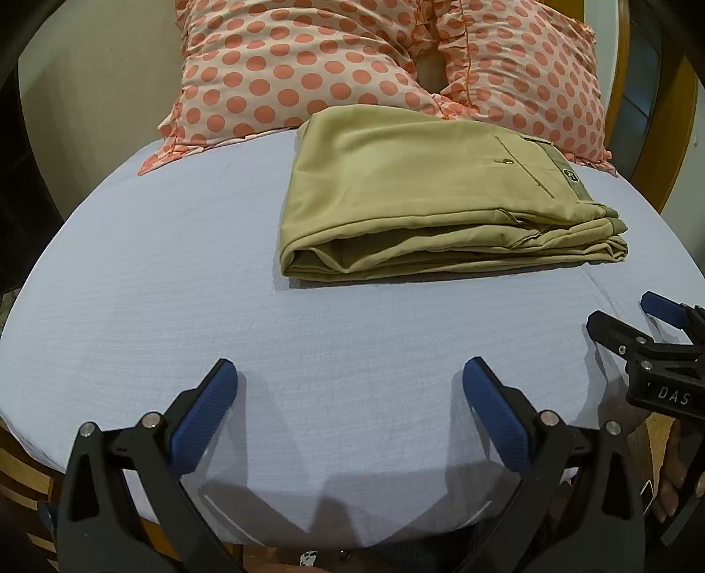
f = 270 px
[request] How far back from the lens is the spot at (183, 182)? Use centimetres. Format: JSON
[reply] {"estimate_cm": 23.6}
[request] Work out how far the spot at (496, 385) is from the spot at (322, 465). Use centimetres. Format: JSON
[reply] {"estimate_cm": 7.0}
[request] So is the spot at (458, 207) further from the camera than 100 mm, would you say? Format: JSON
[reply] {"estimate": true}
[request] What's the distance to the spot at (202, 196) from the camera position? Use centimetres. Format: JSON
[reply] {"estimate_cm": 21.0}
